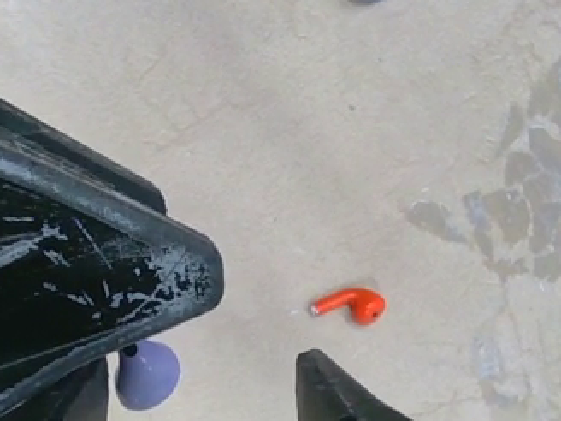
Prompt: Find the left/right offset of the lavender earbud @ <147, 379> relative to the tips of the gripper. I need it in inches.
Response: Left by 0.4 inches.

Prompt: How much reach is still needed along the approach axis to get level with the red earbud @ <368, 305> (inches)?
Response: 3.8 inches.

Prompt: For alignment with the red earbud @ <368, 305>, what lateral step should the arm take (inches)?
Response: Right by 2.8 inches.

